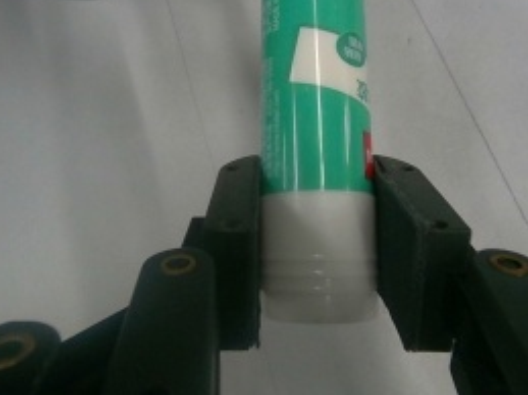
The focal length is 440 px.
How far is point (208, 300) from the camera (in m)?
0.060
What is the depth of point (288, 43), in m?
0.080
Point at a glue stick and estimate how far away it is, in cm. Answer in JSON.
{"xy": [317, 155], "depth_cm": 7.6}
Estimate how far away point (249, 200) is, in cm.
7.7
